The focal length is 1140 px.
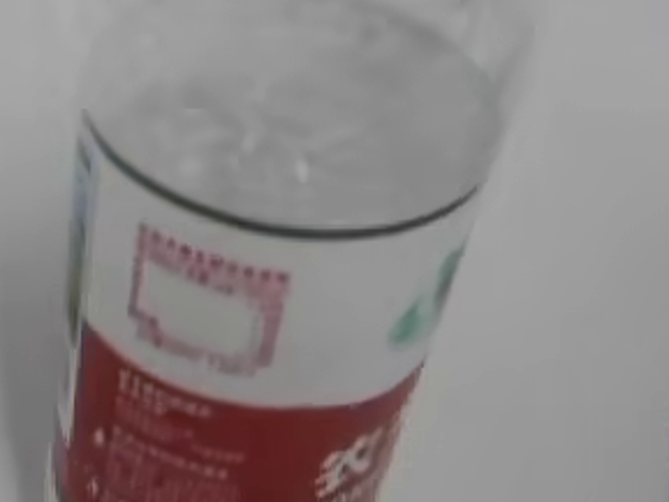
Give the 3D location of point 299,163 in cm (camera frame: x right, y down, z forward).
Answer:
(-0.4, -1.1, 14.3)

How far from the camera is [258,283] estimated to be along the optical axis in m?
0.150

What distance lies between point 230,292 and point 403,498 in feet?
0.417

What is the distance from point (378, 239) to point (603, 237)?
0.218 meters

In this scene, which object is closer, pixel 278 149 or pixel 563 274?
pixel 278 149

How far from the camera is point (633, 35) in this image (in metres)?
0.460

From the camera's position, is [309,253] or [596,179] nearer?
[309,253]

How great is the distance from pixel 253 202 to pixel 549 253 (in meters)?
0.213

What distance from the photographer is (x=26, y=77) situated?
1.190ft

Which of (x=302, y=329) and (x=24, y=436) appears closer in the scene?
(x=302, y=329)

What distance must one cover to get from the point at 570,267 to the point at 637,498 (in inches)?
3.17

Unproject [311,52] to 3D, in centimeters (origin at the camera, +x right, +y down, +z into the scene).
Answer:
(-0.3, -2.5, 14.2)

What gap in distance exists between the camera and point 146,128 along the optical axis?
146 millimetres

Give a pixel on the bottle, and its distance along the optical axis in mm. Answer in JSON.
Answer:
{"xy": [285, 288], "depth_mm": 151}

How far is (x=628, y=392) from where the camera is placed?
305 millimetres

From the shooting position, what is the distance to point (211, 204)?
0.472ft

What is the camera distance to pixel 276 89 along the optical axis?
0.463 feet

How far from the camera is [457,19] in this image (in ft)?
1.457
